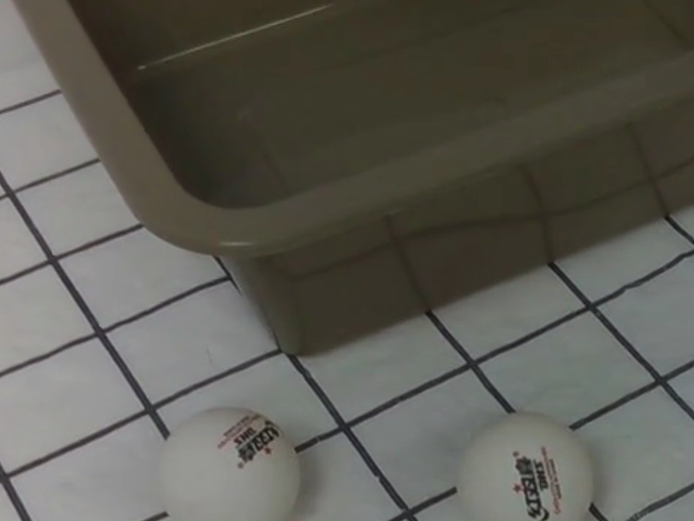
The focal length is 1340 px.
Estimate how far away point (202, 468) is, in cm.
37.4
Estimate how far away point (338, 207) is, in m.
0.356
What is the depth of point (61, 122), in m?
0.509
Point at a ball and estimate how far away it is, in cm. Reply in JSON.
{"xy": [226, 460], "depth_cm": 37.3}
